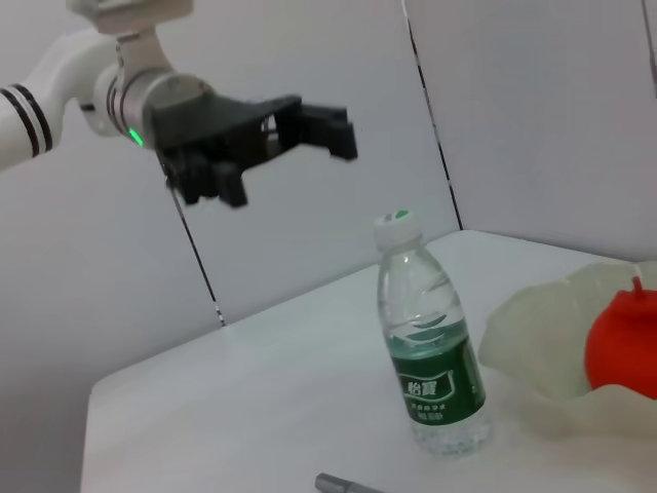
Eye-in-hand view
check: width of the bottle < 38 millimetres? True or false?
False.
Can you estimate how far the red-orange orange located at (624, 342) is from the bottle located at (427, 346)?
137 millimetres.
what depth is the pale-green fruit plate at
522 millimetres.
